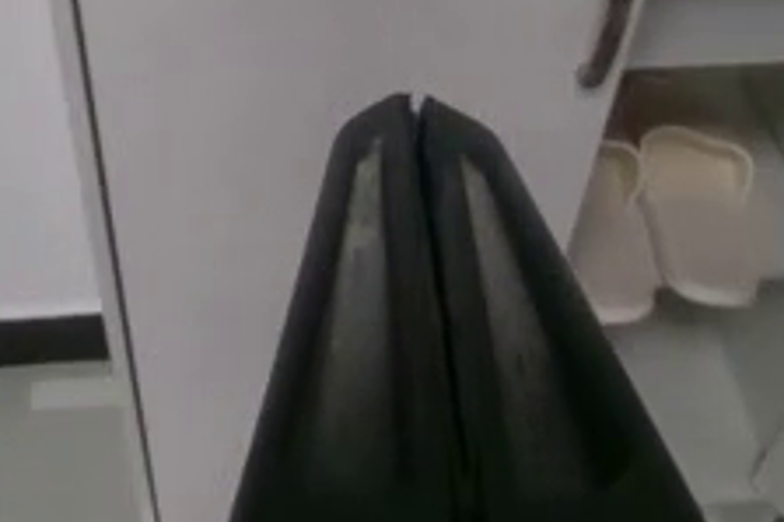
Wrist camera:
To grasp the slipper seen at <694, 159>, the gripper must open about 72 mm.
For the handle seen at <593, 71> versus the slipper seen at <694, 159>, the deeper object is the slipper.
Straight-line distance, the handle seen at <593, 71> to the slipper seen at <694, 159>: 356 mm.
